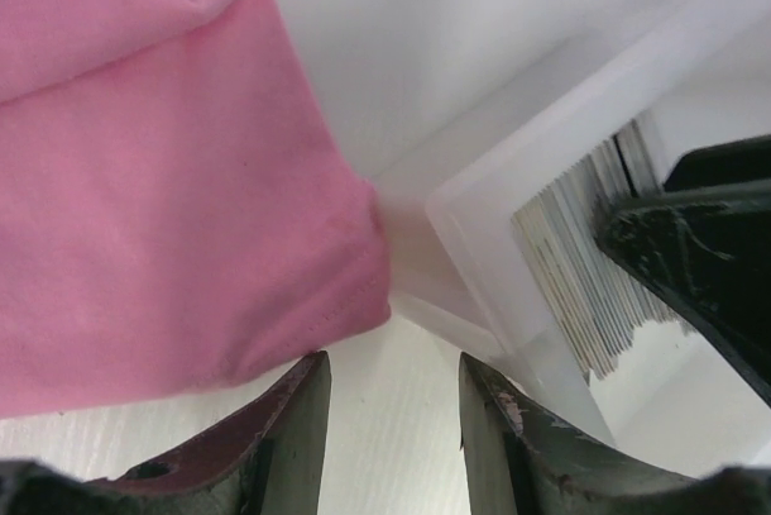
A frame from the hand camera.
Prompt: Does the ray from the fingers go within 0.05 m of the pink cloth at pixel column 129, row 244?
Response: no

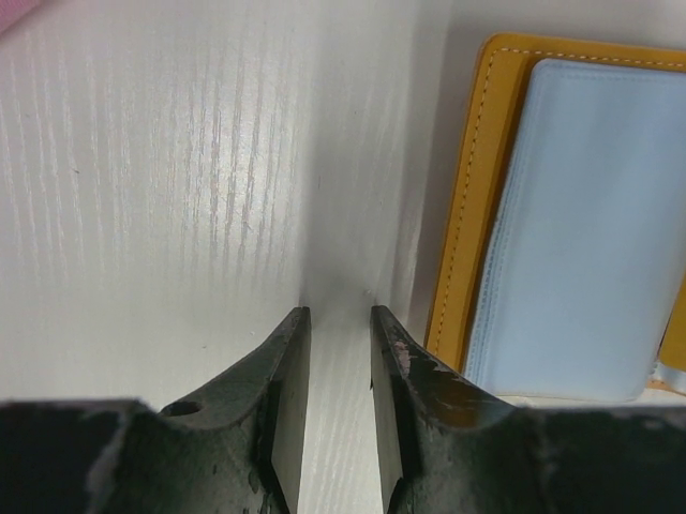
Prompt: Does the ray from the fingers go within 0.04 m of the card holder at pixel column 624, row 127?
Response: no

